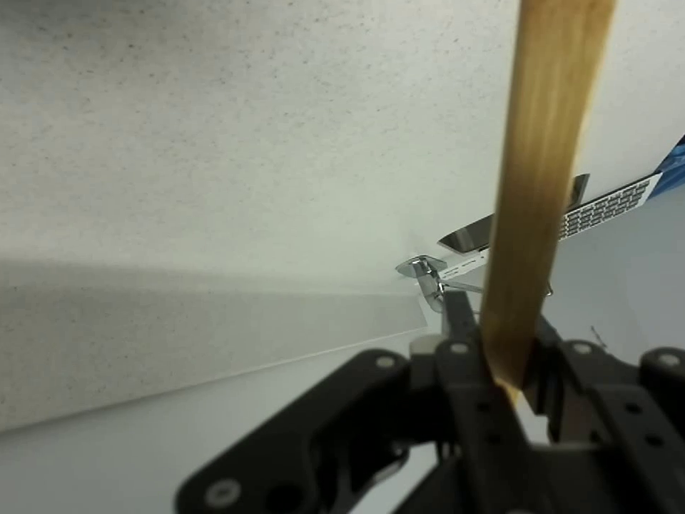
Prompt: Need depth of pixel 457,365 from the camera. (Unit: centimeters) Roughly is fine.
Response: About 12 centimeters

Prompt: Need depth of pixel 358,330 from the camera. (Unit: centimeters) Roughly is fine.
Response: About 94 centimeters

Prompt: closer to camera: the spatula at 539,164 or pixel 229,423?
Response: The spatula at 539,164

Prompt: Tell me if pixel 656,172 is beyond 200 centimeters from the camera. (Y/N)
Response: N

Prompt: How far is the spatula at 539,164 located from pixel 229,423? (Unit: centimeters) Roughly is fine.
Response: About 51 centimeters

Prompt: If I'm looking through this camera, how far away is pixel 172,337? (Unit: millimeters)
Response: About 518 millimeters

